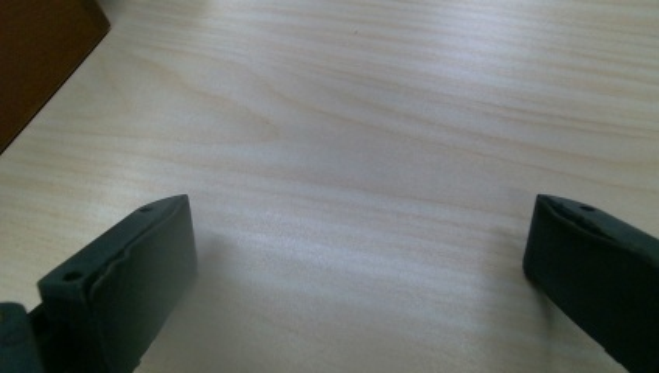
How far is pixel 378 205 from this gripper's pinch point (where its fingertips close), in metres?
0.010

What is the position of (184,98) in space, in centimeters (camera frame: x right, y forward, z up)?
(-5.4, 12.5, 3.3)

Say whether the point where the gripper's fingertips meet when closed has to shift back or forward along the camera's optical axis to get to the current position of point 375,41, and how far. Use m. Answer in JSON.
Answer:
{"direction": "forward", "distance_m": 0.025}

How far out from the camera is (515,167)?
0.111m

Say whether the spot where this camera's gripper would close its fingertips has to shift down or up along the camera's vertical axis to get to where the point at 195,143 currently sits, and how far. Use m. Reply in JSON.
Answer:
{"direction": "up", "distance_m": 0.021}

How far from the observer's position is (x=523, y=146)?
114 mm

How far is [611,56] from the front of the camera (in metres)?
0.133

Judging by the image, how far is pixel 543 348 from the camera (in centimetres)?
8.7

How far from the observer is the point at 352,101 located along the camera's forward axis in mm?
124

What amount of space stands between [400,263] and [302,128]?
0.184 feet

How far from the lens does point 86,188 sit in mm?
109

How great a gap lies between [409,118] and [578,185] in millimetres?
58

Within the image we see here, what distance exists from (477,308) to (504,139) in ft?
0.192

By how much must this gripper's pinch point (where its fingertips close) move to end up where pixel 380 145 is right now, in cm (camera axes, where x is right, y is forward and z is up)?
(0.8, 0.2, 2.0)

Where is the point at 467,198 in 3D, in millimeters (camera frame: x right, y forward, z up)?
(43, 106, -4)

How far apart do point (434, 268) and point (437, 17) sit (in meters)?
0.108

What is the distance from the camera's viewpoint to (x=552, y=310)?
0.300 feet

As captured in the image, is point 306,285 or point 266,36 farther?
point 266,36

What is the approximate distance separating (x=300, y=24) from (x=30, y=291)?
13.0 centimetres

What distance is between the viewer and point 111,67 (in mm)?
132

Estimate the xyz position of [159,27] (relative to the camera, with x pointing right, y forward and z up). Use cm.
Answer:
(-7.2, 14.3, 6.8)

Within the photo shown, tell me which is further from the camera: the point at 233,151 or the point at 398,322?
the point at 233,151

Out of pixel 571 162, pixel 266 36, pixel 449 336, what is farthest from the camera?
pixel 266 36

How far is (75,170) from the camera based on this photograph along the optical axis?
11.2 centimetres

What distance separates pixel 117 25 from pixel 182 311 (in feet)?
0.409

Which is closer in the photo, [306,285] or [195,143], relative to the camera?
[306,285]

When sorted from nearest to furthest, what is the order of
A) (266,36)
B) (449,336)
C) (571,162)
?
1. (449,336)
2. (571,162)
3. (266,36)
